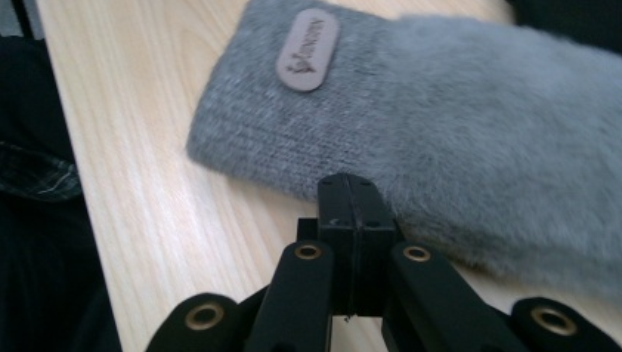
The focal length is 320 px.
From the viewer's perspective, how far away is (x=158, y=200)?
0.134 metres

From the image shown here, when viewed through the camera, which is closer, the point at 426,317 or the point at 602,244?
the point at 426,317

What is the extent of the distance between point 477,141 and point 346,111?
0.048 metres

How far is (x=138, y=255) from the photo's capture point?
125mm

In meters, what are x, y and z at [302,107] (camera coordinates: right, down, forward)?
(-0.003, -0.026, 0.124)

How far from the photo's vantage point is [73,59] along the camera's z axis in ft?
0.551

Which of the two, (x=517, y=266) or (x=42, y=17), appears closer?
(x=517, y=266)

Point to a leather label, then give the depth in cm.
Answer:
[308, 49], 12.6 cm

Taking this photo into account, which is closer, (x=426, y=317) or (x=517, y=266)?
(x=426, y=317)

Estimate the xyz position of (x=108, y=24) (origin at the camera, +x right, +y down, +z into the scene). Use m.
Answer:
(-0.112, -0.084, 0.176)

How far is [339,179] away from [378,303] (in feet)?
0.118

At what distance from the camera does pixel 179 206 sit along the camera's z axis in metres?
0.132

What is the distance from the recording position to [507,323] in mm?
57

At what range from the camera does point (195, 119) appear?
12.5cm

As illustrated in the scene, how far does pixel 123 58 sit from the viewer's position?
16.6cm

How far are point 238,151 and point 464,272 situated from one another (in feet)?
0.286

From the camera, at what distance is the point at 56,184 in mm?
225

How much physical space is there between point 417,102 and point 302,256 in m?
0.081
